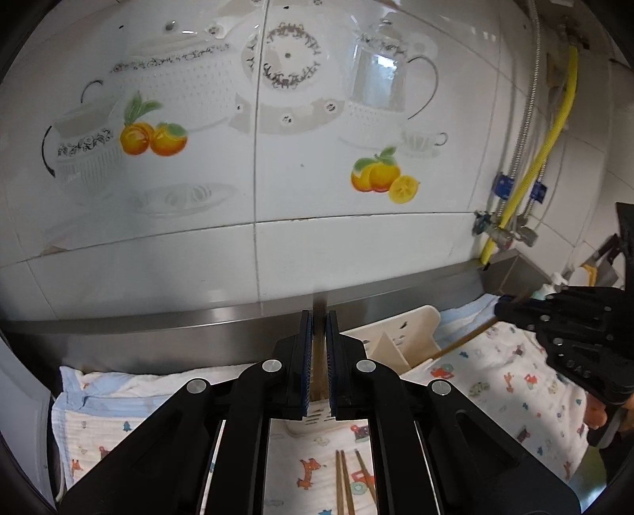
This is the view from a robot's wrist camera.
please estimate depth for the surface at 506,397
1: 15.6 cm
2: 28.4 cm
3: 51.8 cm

2

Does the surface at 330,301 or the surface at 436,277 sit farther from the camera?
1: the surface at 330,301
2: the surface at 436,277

2

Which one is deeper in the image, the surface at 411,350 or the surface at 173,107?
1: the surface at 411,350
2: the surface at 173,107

1

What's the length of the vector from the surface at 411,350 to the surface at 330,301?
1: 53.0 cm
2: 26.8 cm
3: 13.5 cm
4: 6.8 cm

3

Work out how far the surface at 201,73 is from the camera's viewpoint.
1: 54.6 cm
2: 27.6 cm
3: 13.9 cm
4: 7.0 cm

3

